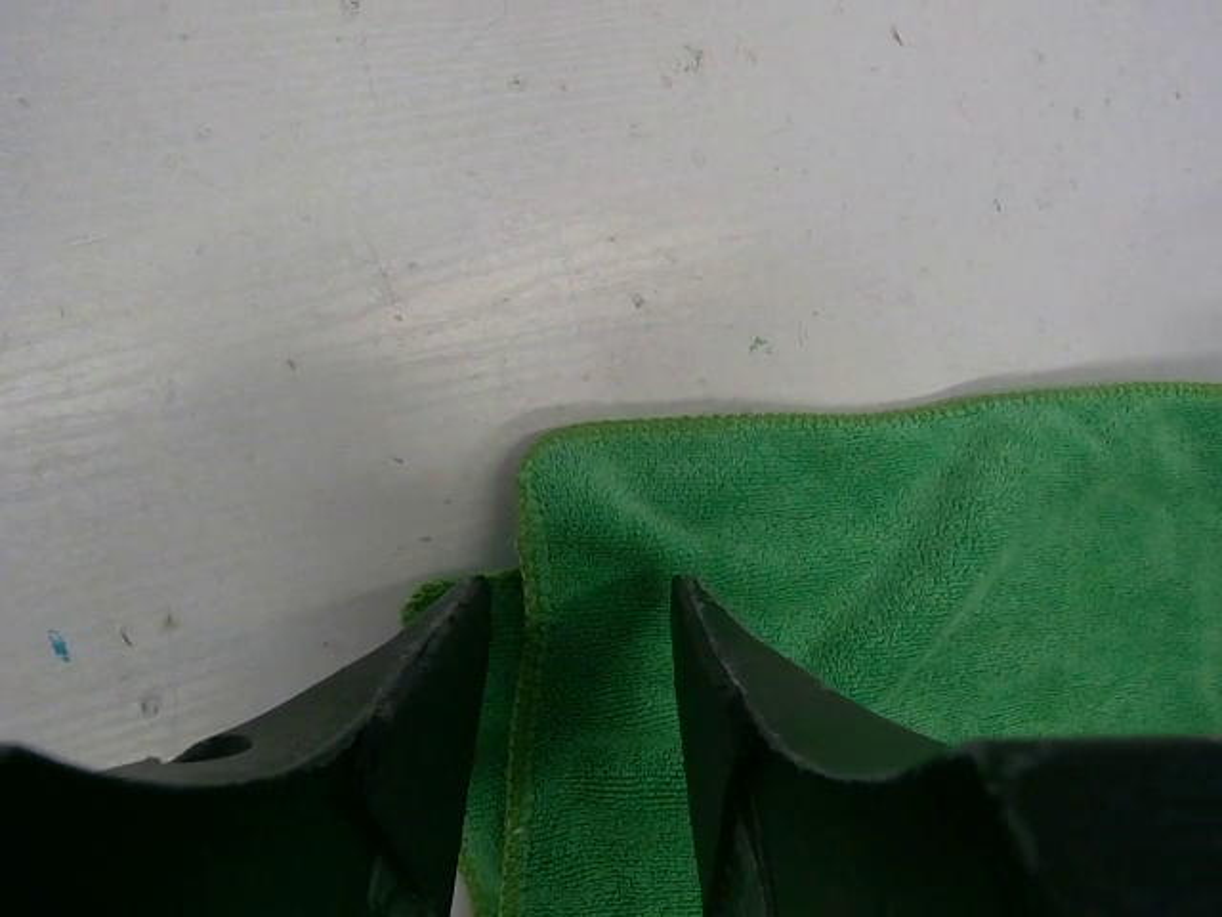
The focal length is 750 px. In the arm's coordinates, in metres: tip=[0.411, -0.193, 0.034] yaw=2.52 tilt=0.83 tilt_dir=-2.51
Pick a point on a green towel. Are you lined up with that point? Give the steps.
Green towel: at (986, 564)
Where the gripper would land if lowered vertically: (567, 576)
Error right in the image ≈ 0.113 m
Error up in the image ≈ -0.004 m
Image right, in the arm's axes = (cos(yaw), sin(yaw)) = (cos(2.52), sin(2.52)) = (-0.813, 0.582)
Image up, in the arm's axes = (-sin(yaw), cos(yaw)) = (-0.582, -0.813)
Move = error right × image right + error up × image up = 0.113 × (-0.813, 0.582) + (-0.004) × (-0.582, -0.813) = (-0.090, 0.069) m
Target = tip + move = (0.411, -0.193) + (-0.090, 0.069) = (0.321, -0.124) m
Length of the move = √((-0.090)² + 0.069²) = 0.113 m
Lined up (within 0.02 m)? 0.113 ≥ 0.02, so no
